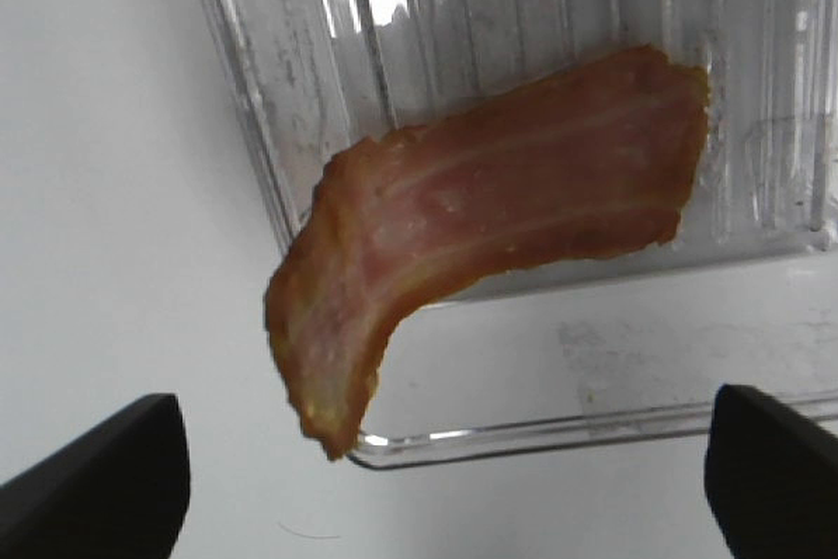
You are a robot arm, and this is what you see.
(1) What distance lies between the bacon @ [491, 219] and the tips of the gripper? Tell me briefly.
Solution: 2.5 in from the fingertips.
